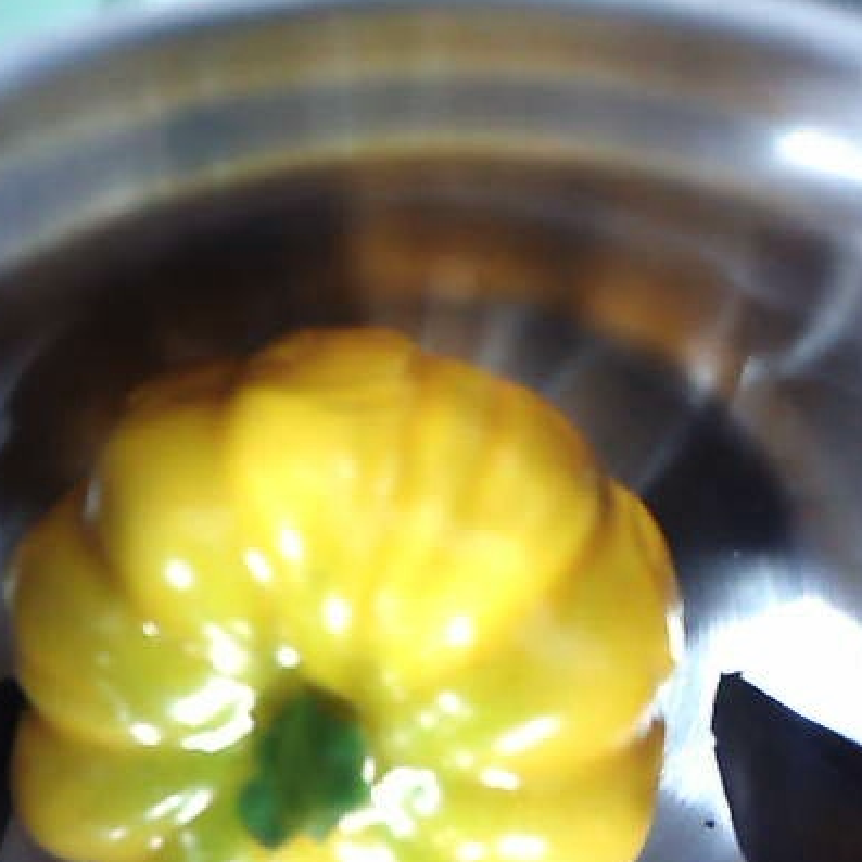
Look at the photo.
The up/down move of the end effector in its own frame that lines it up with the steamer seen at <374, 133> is 0.067m up.
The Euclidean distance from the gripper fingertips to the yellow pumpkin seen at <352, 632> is 0.033m.
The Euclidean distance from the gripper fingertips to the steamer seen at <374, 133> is 0.074m.
